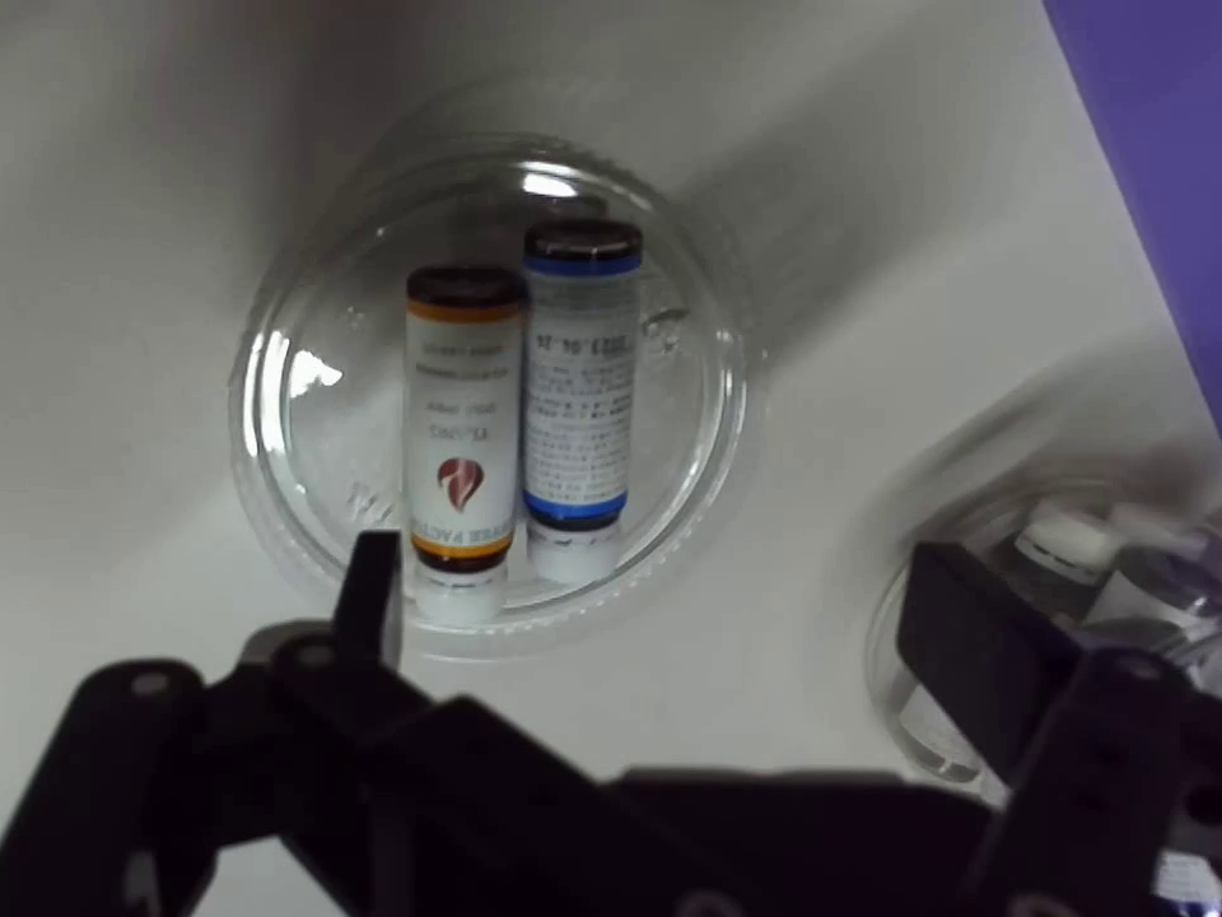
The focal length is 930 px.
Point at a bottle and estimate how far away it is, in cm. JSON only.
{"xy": [462, 326], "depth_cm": 18.4}
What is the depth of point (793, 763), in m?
0.279
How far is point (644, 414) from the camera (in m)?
0.224
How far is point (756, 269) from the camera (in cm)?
21.3
